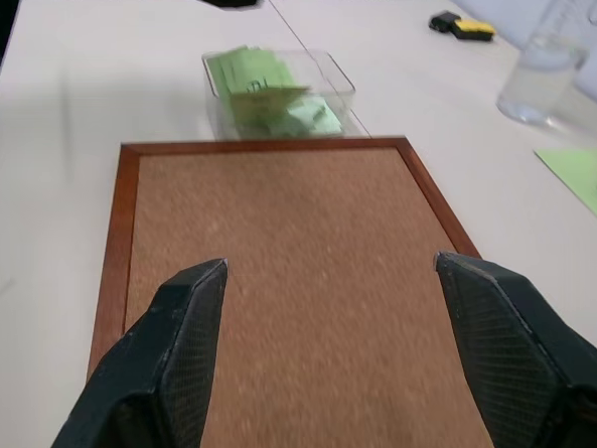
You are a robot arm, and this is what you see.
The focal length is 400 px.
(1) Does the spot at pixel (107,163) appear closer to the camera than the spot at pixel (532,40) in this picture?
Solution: yes
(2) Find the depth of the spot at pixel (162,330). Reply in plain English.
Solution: It's 6.6 centimetres away.
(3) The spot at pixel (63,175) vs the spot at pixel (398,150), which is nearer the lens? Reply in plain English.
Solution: The spot at pixel (63,175) is nearer the lens.
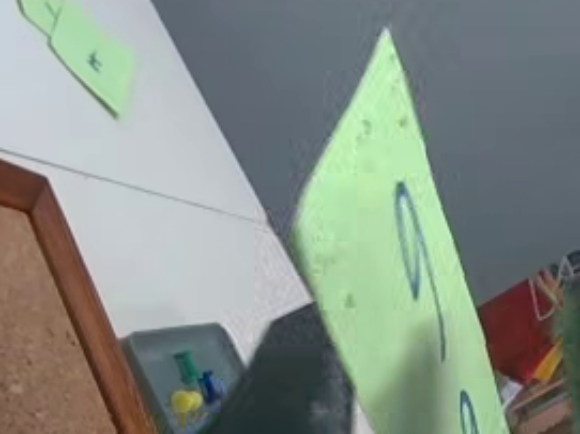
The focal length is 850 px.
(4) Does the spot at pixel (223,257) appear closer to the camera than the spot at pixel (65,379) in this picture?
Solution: no
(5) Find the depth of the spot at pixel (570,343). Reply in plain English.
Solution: It's 9.1 centimetres away.
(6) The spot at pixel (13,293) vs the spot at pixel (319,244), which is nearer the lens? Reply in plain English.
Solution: The spot at pixel (319,244) is nearer the lens.
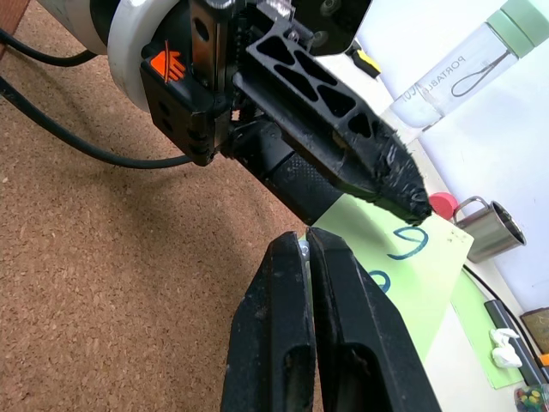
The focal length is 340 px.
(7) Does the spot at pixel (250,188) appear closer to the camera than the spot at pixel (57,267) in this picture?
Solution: no
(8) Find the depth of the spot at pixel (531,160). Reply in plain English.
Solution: It's 53.4 centimetres away.
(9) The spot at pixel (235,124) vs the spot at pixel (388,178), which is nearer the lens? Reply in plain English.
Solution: The spot at pixel (388,178) is nearer the lens.
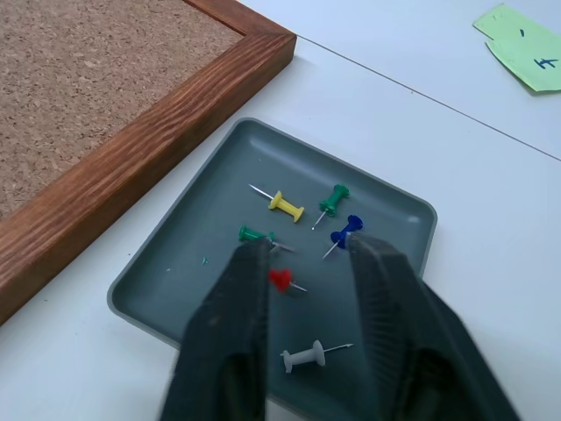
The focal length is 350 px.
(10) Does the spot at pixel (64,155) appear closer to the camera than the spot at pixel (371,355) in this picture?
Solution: no
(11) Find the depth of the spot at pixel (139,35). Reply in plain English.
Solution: It's 16.1 centimetres away.
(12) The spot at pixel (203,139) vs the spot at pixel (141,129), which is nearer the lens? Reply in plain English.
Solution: The spot at pixel (141,129) is nearer the lens.
